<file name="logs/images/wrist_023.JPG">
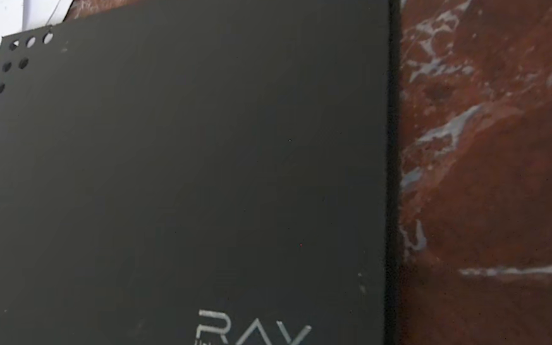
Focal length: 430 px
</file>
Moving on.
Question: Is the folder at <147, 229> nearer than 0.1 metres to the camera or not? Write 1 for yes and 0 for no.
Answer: 0

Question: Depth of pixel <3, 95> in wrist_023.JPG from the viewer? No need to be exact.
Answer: Estimated at 0.24 metres.

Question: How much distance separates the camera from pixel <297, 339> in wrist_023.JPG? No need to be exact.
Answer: Approximately 0.15 metres.

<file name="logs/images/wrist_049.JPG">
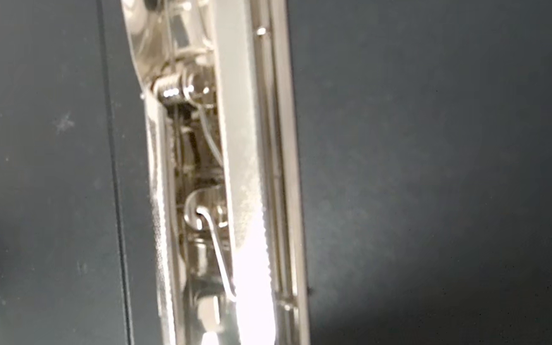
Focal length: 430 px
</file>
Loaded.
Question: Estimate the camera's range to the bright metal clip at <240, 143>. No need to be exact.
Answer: 0.08 metres.

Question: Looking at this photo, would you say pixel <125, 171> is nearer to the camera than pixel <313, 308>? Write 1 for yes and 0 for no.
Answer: 0

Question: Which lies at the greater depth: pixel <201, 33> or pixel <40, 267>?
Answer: Pixel <40, 267>, it's more distant.

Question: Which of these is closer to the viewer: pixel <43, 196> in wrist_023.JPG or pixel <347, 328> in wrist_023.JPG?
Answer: Closer: pixel <347, 328> in wrist_023.JPG

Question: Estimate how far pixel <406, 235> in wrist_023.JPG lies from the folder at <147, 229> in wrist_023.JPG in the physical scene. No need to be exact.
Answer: About 0.10 metres, straight-line.

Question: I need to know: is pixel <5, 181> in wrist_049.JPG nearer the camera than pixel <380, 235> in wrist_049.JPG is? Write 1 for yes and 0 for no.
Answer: 0

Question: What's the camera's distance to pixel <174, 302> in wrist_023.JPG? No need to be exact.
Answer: It's roughly 0.17 metres from the lens.

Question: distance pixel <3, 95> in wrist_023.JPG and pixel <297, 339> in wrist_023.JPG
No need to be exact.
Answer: roughly 0.22 metres

